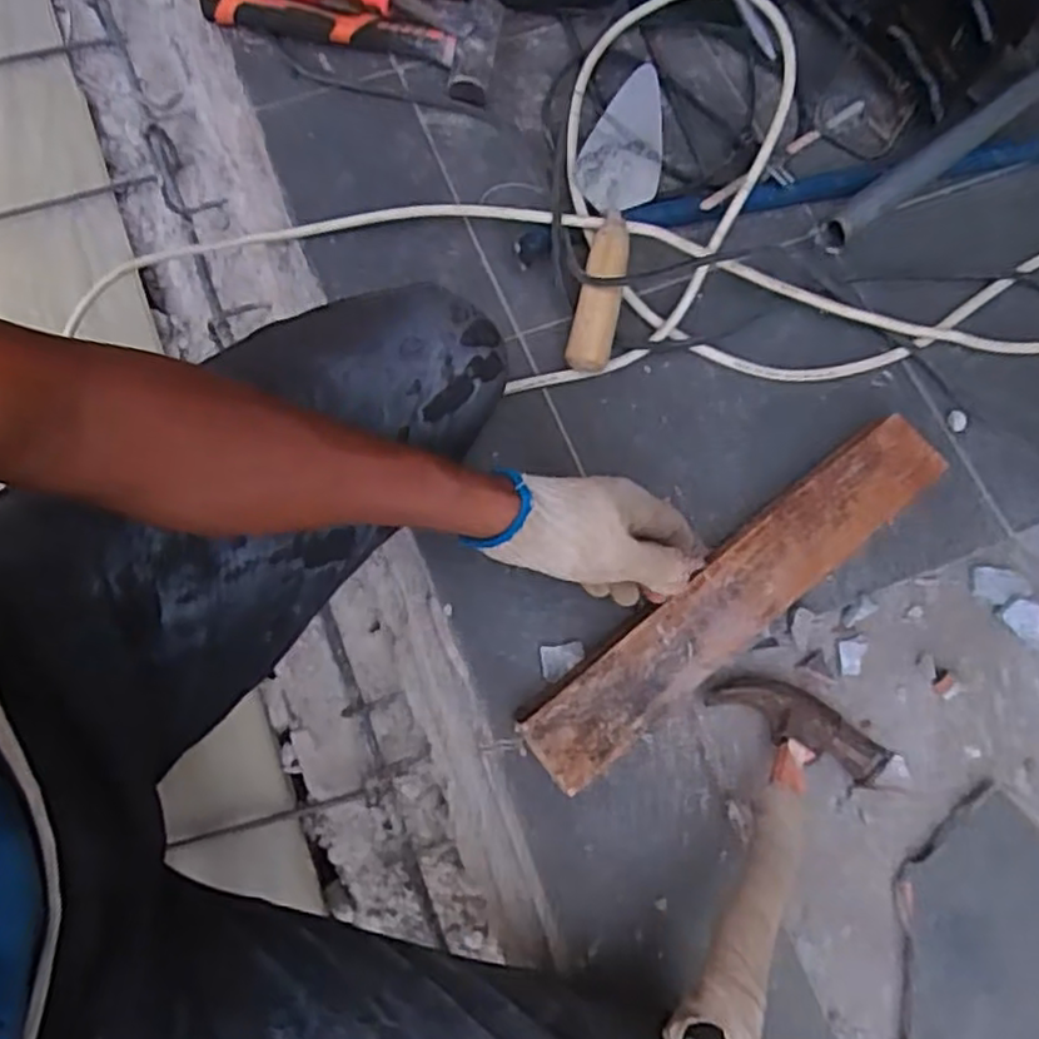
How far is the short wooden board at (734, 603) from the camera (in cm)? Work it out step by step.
Edge pixels: (540, 765), (920, 434)
Real size: about 36.6 cm
Size in the image = sqrt((920 - 540)^2 + (765 - 434)^2) = 504 px
Focal length: about 830 px
Depth = focal length * real size / size in the image = 830 * 36.6 / 504 = 60.3 cm
